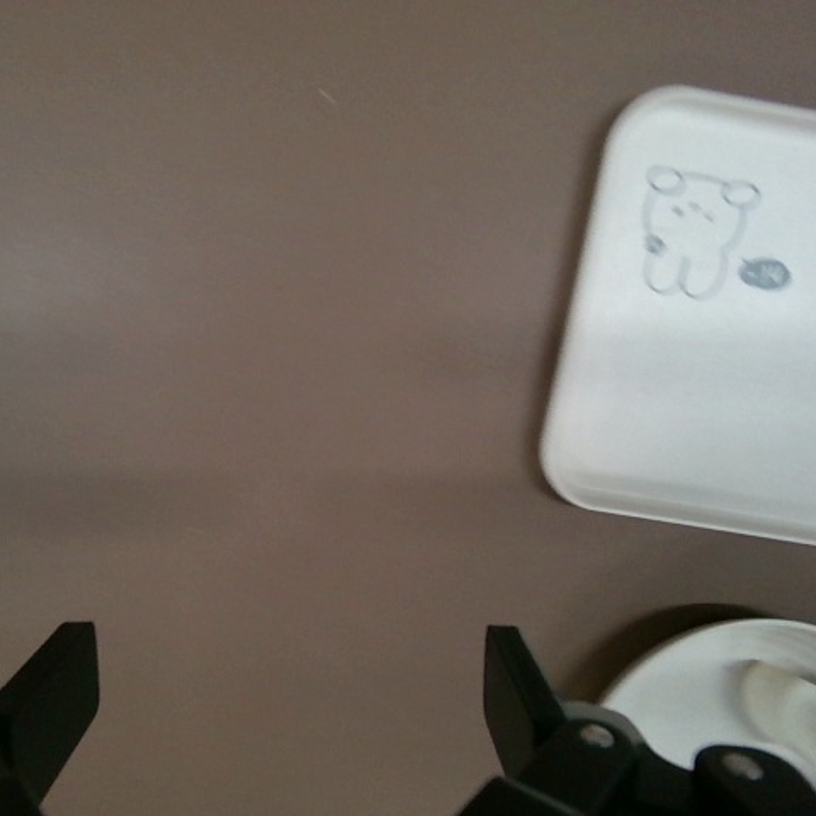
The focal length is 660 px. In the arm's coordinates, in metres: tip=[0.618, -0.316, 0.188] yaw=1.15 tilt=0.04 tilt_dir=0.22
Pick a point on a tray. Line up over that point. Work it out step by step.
Tray: at (709, 403)
Where the gripper would land: (304, 485)
Offset right in the picture ≈ 0.223 m
Offset up in the picture ≈ 0.040 m
Picture right, in the arm's axes = (cos(yaw), sin(yaw)) = (cos(1.15), sin(1.15)) = (0.408, 0.913)
Picture up, in the arm's axes = (-sin(yaw), cos(yaw)) = (-0.913, 0.408)
Move = offset right · picture right + offset up · picture up = 0.223 · (0.408, 0.913) + 0.040 · (-0.913, 0.408) = (0.054, 0.220) m
Target = tip + move = (0.618, -0.316) + (0.054, 0.220) = (0.672, -0.096) m
Distance to move = √(0.054² + 0.220²) = 0.227 m
Lined up to begin with (within 0.02 m)? 0.227 ≥ 0.02, so no
